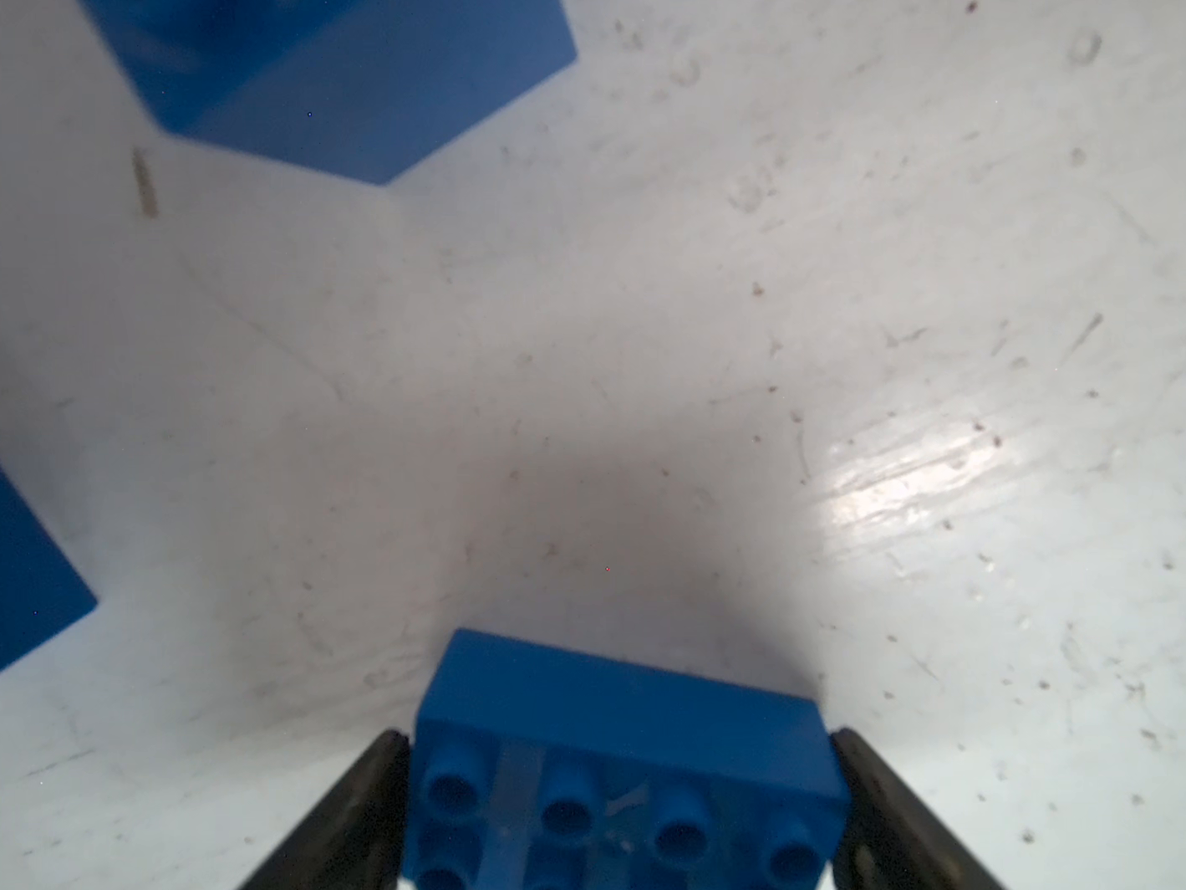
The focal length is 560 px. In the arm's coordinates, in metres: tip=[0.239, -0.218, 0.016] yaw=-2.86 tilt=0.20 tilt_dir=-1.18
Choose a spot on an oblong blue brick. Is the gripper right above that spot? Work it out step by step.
Oblong blue brick: at (623, 785)
Where the gripper would land: (613, 756)
Error right in the picture ≈ 0.001 m
Error up in the picture ≈ 0.008 m, after correcting for the viewing angle (in raw pixels, the point is below the landing spot)
Picture right, in the arm's axes = (cos(yaw), sin(yaw)) = (cos(-2.86), sin(-2.86)) = (-0.961, -0.278)
Picture up, in the arm's axes = (-sin(yaw), cos(yaw)) = (0.278, -0.961)
Move = error right × picture right + error up × picture up = 0.001 × (-0.961, -0.278) + 0.008 × (0.278, -0.961) = (0.001, -0.008) m
Goal = tip + move = (0.239, -0.218) + (0.001, -0.008) = (0.240, -0.226) m
Length of the move = √(0.001² + (-0.008)²) = 0.008 m
Lined up (within 0.02 m)? 0.008 < 0.02, so yes
